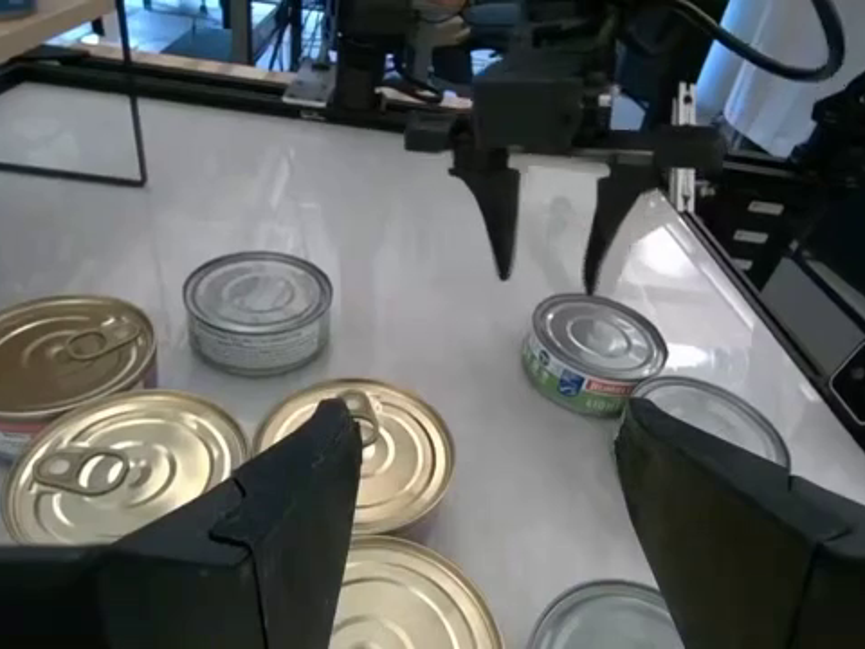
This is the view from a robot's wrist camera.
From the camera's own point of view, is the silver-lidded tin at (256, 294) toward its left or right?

Left

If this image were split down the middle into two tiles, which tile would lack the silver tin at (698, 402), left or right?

Left

